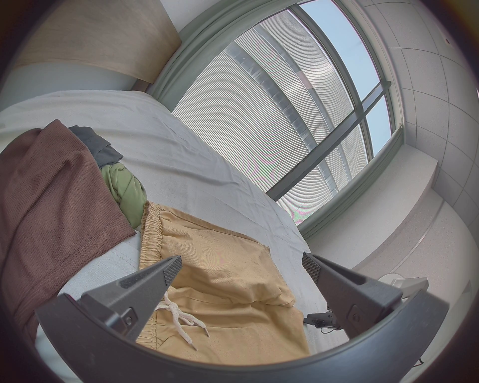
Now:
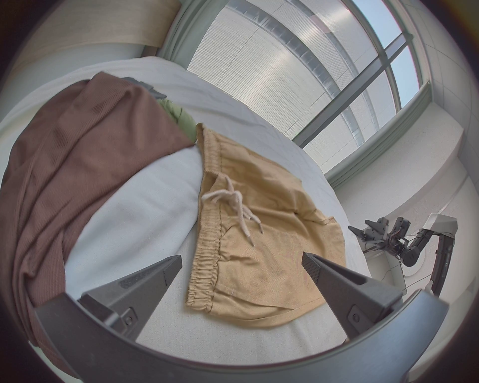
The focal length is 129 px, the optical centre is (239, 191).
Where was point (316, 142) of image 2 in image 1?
[291, 194]
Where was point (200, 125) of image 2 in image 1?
[147, 204]
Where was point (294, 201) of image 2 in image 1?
[252, 296]
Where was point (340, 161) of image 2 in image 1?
[315, 212]
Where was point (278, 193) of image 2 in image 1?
[231, 293]
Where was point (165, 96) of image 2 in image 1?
[119, 158]
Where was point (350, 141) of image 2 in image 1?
[324, 192]
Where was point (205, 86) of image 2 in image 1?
[183, 134]
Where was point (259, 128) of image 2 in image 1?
[231, 186]
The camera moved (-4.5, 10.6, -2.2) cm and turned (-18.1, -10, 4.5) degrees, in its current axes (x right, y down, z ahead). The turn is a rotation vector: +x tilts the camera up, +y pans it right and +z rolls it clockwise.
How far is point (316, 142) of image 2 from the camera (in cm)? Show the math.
Same point in image 1: (291, 194)
Lens distortion: too large to triangulate
Depth by eye ≈ 135.2 cm
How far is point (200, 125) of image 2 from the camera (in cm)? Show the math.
Same point in image 1: (147, 204)
Lens distortion: too large to triangulate
Depth by eye ≈ 24.4 cm
